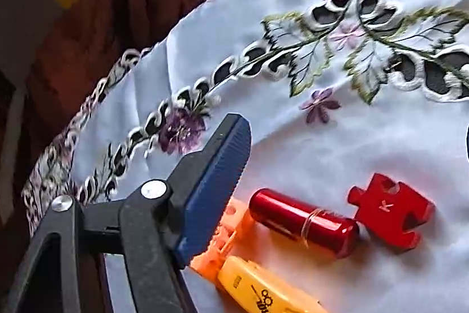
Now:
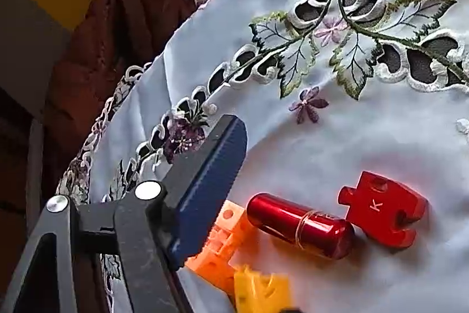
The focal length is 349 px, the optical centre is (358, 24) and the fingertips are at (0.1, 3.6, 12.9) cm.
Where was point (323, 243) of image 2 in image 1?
[329, 241]
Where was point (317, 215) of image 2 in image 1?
[324, 213]
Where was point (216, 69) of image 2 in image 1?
[223, 62]
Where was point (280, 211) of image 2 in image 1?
[286, 208]
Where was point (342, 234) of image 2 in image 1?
[349, 233]
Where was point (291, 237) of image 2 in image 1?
[296, 234]
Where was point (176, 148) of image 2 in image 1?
[173, 136]
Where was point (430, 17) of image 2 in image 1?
[447, 32]
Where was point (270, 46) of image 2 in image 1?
[282, 44]
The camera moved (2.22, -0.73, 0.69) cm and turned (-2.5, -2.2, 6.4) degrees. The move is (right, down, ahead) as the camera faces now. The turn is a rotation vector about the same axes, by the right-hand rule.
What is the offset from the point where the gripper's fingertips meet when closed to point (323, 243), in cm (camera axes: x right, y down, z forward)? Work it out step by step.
In image 1: (329, 241)
Lens distortion: too large to triangulate
Depth by eye ≈ 15.6 cm
Right of the camera ≈ -1.8 cm
Down from the camera ≈ 11.4 cm
Offset = (right, down, depth) − fingertips = (-1.8, 11.4, 15.6) − (0.1, 3.6, 12.9) = (-1.9, 7.8, 2.7) cm
If I closed now, would that point be between the fingertips? no
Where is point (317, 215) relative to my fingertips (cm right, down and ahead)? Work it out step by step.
In image 1: (324, 213)
Lens distortion: too large to triangulate
Depth by eye ≈ 16.8 cm
Right of the camera ≈ -2.2 cm
Down from the camera ≈ 10.3 cm
Offset = (right, down, depth) − fingertips = (-2.2, 10.3, 16.8) − (0.1, 3.6, 12.9) = (-2.3, 6.7, 3.9) cm
If I closed now, would that point be between the fingertips? no
